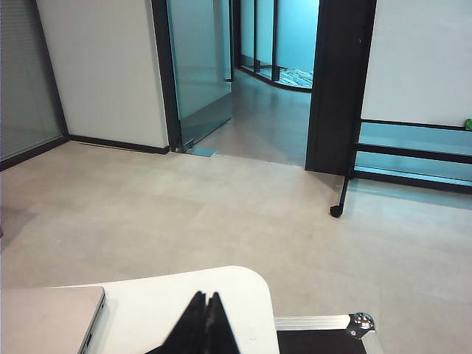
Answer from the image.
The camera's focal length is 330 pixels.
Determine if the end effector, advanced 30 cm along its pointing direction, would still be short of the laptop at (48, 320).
No

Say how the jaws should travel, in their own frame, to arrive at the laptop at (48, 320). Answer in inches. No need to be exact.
It's 8 in left, 9 in down and 6 in forward in the gripper's frame.

